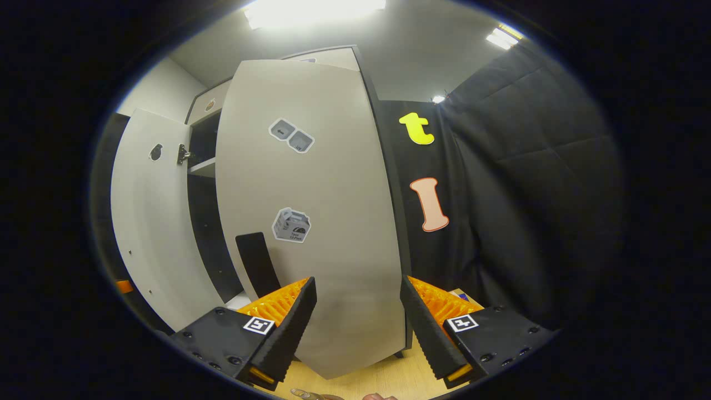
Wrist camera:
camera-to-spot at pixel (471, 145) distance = 31 inches
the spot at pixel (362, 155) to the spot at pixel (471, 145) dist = 36 inches
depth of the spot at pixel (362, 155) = 11 inches
